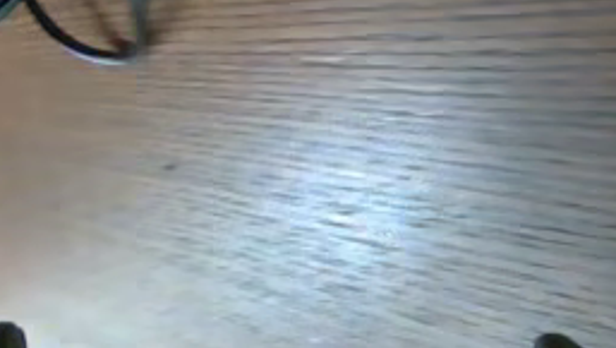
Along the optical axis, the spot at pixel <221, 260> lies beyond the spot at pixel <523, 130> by 7.8 cm.
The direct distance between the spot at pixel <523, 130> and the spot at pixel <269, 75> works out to 5.5 cm.
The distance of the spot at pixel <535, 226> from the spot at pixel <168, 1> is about 9.3 cm.
